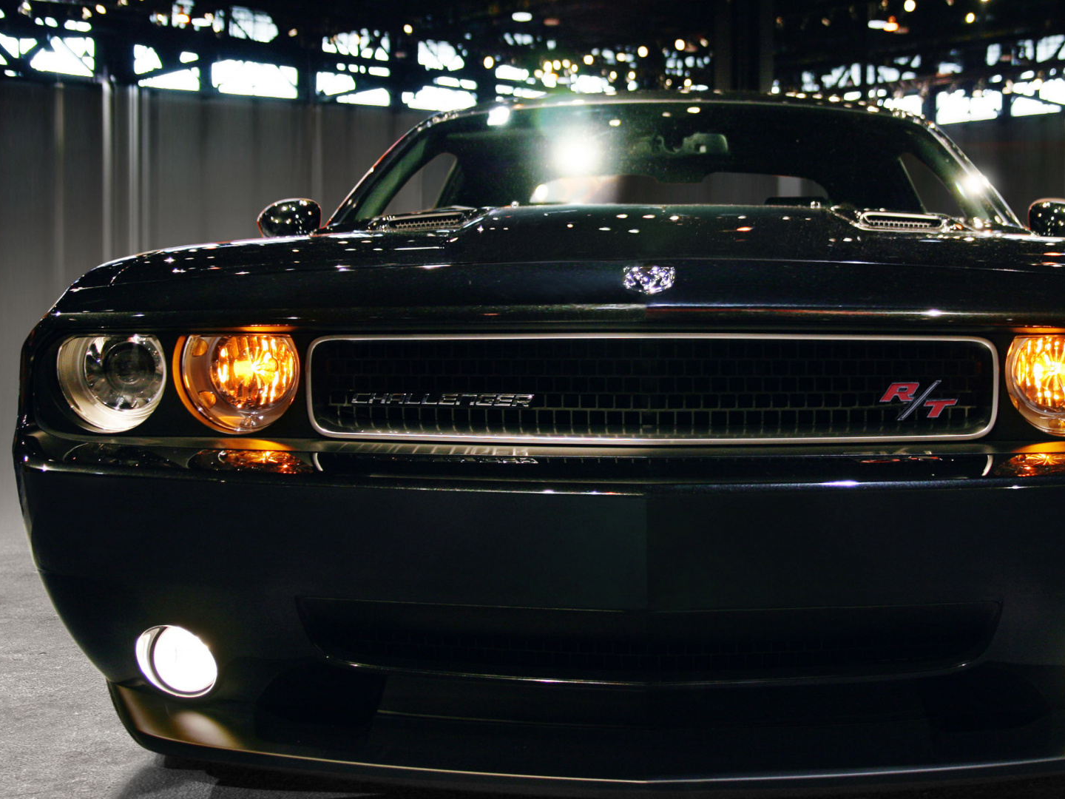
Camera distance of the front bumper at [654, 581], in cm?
roughly 203.3cm
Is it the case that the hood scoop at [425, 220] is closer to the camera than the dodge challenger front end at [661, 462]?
no
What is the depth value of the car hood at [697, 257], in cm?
roughly 217.8cm
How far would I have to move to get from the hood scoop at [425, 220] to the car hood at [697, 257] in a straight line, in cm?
roughly 86.7cm
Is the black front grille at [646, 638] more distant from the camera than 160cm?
yes
